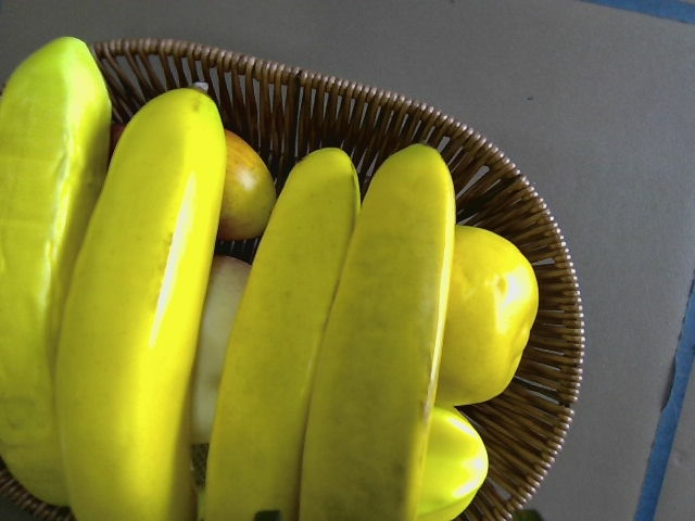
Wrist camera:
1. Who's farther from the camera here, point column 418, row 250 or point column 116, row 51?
Point column 116, row 51 lies farther out.
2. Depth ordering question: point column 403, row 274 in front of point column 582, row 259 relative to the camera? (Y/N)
Y
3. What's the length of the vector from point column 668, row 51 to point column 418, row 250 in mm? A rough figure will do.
Looks like 205 mm.
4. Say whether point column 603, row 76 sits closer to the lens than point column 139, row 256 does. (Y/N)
N
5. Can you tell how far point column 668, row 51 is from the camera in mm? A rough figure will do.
The camera is 260 mm from point column 668, row 51.
